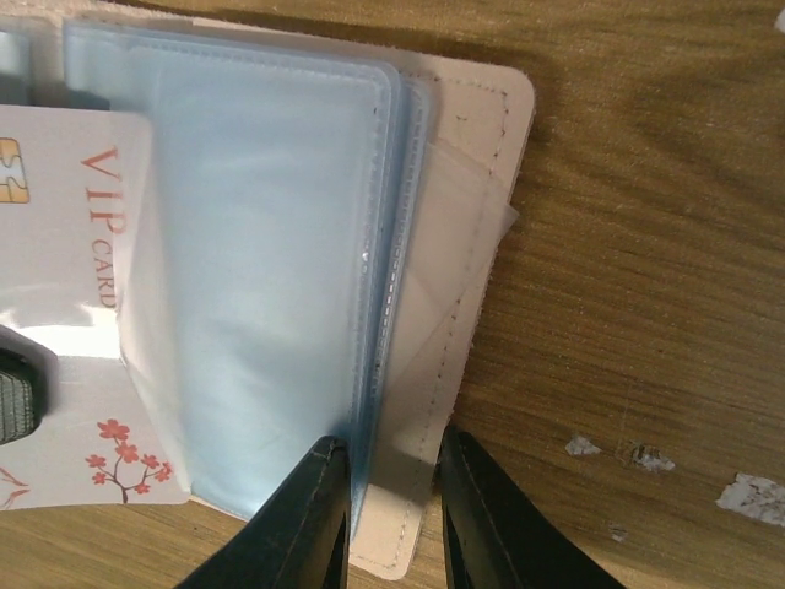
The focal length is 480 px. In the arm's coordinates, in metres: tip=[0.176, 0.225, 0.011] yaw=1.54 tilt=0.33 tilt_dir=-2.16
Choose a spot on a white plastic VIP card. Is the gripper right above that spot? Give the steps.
White plastic VIP card: at (74, 307)
Going straight down, the gripper lands at: (398, 458)
Gap right in the picture: about -0.066 m
Gap up in the picture: about 0.030 m
Picture right, in the arm's axes = (cos(yaw), sin(yaw)) = (cos(1.54), sin(1.54)) = (0.031, 1.000)
Picture up, in the arm's axes = (-sin(yaw), cos(yaw)) = (-1.000, 0.031)
Move = gap right * picture right + gap up * picture up = -0.066 * (0.031, 1.000) + 0.030 * (-1.000, 0.031) = (-0.032, -0.065) m
Target = tip + move = (0.176, 0.225) + (-0.032, -0.065) = (0.144, 0.160) m
Length of the move = sqrt((-0.032)^2 + (-0.065)^2) = 0.072 m
Lined up (within 0.02 m)? 0.072 >= 0.02, so no
